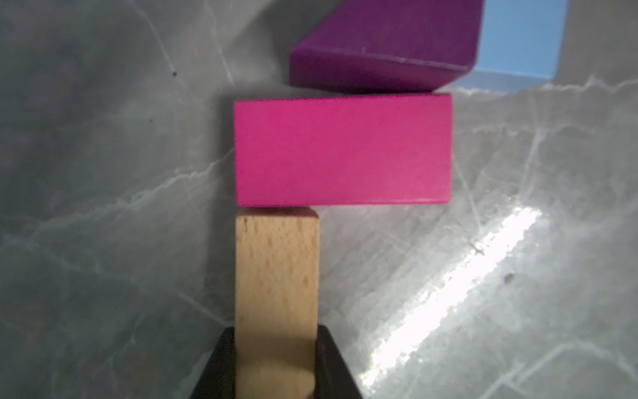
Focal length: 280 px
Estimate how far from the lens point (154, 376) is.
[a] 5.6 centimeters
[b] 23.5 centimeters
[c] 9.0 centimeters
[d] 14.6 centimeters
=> [c]
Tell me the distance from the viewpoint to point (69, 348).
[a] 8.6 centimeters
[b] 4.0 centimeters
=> [a]
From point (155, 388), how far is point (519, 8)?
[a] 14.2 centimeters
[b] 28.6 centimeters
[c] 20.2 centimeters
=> [a]
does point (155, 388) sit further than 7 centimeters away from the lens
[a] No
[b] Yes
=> [b]
